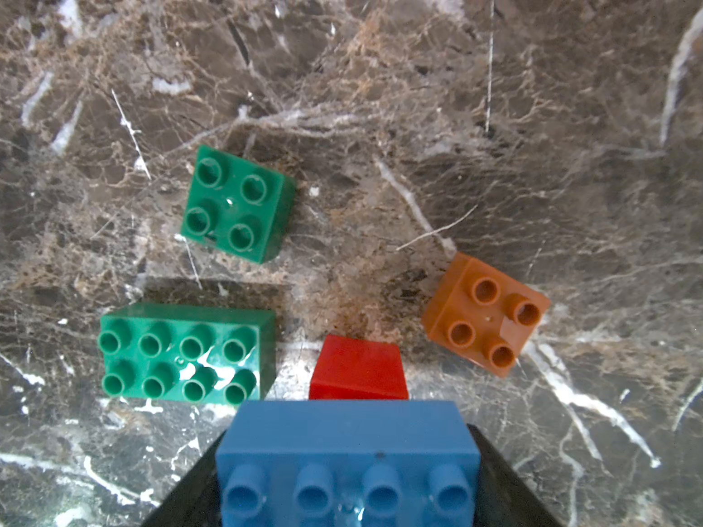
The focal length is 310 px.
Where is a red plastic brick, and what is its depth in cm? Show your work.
Location: (358, 366)
Edges: (315, 367), (402, 367)
Size in pixels = 402 - 315 = 87 px
Real size ≈ 3.2 cm
Depth = focal length · real size / size in pixels = 310 · 3.2 / 87 = 11.4 cm
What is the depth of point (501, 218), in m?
0.122
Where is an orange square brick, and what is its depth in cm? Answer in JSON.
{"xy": [483, 313], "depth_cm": 10.8}
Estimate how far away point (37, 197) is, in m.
0.133
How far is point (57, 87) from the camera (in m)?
0.125
